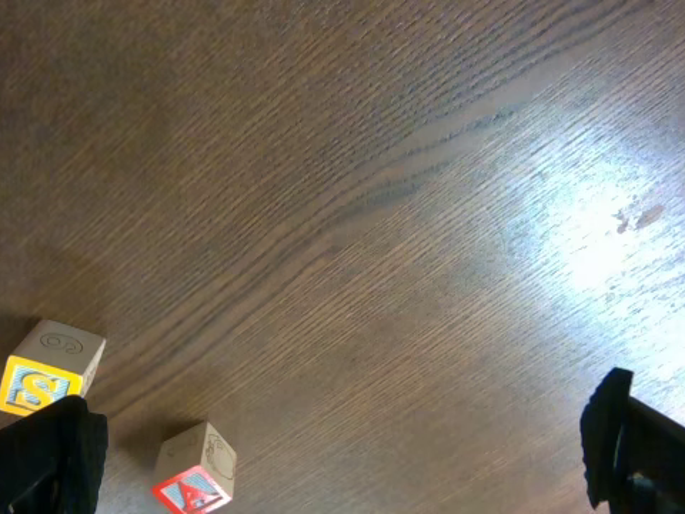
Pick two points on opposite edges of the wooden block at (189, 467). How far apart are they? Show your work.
Actual size ≈ 3.9 cm
Edge pixels: (156, 465), (233, 471)
Apparent size = √((233 − 156)² + (471 − 465)²) = 77 px
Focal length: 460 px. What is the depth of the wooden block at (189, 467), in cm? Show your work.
Distance from the camera = focal length × actual size ÷ apparent size = 460 × 3.9 ÷ 77 = 23.3 cm
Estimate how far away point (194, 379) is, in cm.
23.7
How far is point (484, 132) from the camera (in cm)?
20.3
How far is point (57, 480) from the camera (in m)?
0.08
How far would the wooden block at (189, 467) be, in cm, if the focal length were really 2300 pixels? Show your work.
Distance from the camera = focal length × actual size ÷ apparent size = 2300 × 3.9 ÷ 77 = 116.5 cm
